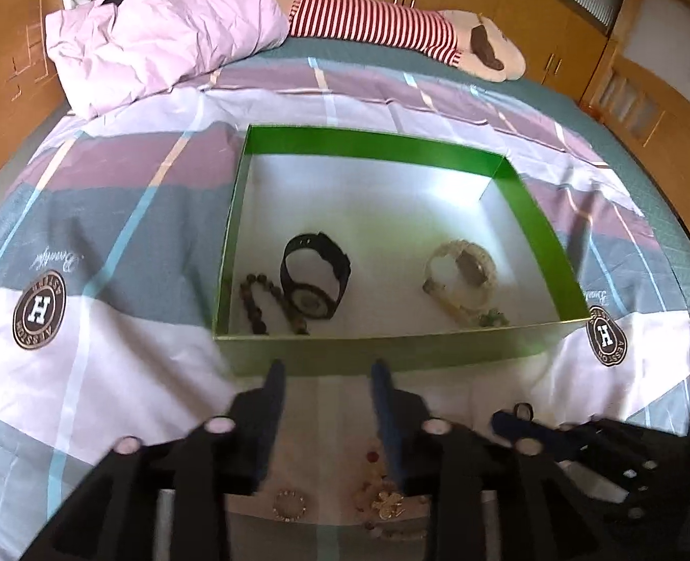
I want the one farther from the camera, the plaid bedspread @ (71, 208) or the green box @ (388, 354). -> Probably the plaid bedspread.
Please report the distance between the lens and point (121, 104). Roughly is fine. -> The camera is 0.37 m from point (121, 104).
I'd like to know the distance between the green box @ (388, 354) and the plaid bedspread @ (71, 208). Roughly is fine. -> Close to 0.37 m.
distance from the cream watch @ (463, 269) to the striped plush toy @ (407, 27)? Roughly is fine. -> 0.88 m
